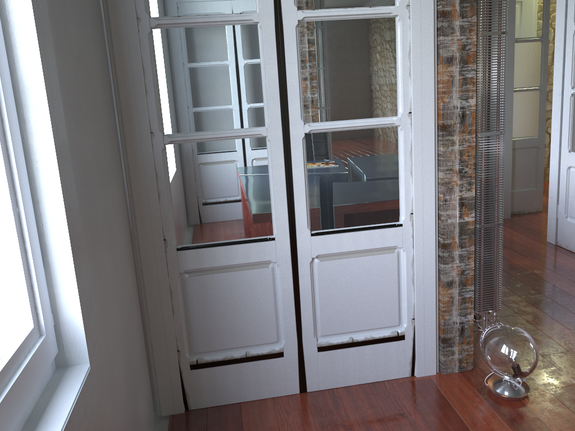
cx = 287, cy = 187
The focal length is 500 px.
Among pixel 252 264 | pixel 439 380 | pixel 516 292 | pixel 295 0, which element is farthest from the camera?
pixel 516 292

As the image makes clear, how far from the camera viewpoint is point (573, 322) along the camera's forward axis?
265 cm

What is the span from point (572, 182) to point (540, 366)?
5.98ft

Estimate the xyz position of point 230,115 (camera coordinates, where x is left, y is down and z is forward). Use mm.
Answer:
(223, -281, 1942)

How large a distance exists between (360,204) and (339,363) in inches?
28.5

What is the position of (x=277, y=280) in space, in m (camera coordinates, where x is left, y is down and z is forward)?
(0.04, 0.39, 2.10)

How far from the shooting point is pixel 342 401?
2.13 meters

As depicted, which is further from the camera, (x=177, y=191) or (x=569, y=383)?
(x=569, y=383)

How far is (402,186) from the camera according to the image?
6.88 feet

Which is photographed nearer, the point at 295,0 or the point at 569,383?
the point at 295,0

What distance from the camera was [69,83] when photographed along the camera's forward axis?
1.30 m

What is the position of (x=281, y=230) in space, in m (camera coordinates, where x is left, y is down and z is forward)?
(0.02, 0.18, 2.05)

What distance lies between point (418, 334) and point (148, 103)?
1.52 m

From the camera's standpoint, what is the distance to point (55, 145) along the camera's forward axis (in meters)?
1.12

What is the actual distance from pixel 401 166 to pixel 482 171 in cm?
34

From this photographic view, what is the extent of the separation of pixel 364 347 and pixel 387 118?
101 cm

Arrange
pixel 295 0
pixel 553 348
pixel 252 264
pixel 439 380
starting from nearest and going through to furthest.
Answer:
pixel 295 0, pixel 252 264, pixel 439 380, pixel 553 348

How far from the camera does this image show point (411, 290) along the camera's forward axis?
7.17 ft

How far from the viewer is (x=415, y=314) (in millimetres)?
2200

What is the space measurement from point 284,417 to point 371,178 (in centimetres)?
105

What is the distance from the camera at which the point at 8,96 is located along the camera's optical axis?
1072 millimetres

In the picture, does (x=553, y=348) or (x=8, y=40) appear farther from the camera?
(x=553, y=348)

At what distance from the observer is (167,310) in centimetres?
203
